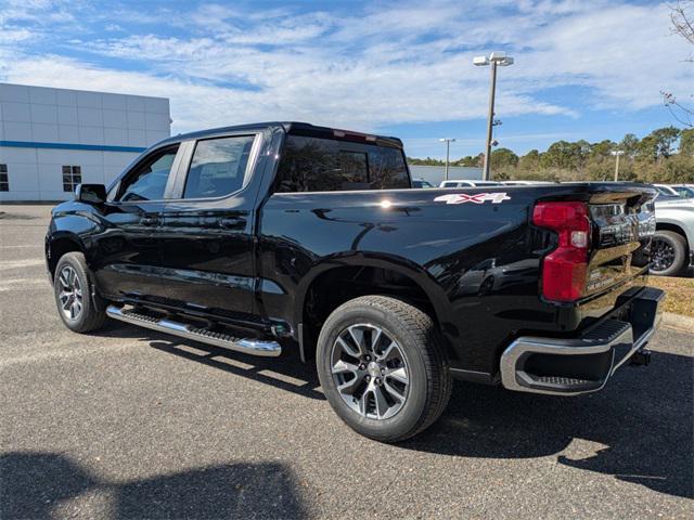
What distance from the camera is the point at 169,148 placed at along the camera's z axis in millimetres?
4559

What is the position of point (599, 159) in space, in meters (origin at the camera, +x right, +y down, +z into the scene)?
(32.62, -12.98, 67.12)

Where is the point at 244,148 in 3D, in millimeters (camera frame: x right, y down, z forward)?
(-779, -845, 3943)

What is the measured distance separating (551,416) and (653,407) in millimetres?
767

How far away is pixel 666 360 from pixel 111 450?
4.50 m

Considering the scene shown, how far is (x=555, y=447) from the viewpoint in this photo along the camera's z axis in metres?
3.09

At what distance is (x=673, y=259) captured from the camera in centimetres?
866

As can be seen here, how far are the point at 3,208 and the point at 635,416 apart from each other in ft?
106

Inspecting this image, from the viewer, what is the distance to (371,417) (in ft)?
10.4

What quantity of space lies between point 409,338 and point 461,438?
0.80 metres

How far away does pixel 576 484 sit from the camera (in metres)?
2.70

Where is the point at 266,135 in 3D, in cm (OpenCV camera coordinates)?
(-60, -92, 383)

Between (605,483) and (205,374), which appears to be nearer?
(605,483)

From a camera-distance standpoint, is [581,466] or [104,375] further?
[104,375]

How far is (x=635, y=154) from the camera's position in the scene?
238ft

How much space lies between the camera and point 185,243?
13.5 ft

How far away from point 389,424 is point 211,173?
94.6 inches

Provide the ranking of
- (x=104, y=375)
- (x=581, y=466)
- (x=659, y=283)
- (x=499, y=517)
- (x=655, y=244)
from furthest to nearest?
(x=655, y=244), (x=659, y=283), (x=104, y=375), (x=581, y=466), (x=499, y=517)

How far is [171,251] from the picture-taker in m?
4.26

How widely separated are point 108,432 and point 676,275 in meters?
8.87

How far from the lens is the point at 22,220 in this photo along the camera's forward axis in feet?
66.9

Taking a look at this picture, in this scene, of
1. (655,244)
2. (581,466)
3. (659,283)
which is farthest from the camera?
(655,244)

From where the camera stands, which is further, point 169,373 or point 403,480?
point 169,373
